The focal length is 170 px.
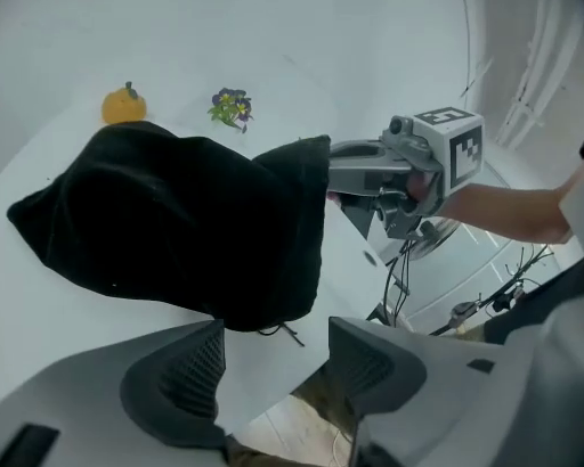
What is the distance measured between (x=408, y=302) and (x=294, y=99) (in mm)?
2866

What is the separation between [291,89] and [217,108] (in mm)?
265

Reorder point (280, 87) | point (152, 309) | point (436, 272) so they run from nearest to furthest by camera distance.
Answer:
point (152, 309)
point (280, 87)
point (436, 272)

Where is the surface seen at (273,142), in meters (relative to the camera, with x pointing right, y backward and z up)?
(-0.066, -0.590, 0.336)

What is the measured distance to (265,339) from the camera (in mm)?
170

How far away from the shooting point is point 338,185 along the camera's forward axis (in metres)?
0.148

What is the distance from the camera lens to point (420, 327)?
2156 millimetres

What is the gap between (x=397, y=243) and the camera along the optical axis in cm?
224.4

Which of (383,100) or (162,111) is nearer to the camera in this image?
(162,111)

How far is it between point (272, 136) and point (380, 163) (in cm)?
53.0

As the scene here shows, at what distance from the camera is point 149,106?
0.293 metres

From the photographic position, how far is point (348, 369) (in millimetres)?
70

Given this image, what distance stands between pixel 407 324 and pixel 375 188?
3123mm

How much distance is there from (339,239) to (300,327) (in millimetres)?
326

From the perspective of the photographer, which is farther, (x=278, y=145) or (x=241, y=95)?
(x=278, y=145)

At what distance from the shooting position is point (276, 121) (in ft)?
1.726

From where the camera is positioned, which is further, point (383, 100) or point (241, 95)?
point (383, 100)

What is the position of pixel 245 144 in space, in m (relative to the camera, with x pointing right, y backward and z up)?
(-0.155, -0.538, 0.309)

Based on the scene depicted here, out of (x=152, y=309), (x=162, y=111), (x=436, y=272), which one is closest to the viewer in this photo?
(x=152, y=309)

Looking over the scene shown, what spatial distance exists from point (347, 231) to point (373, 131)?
61.5cm

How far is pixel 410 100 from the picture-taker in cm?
71.2

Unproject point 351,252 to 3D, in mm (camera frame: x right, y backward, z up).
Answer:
(176, -491, -55)

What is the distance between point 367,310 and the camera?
1.124 ft
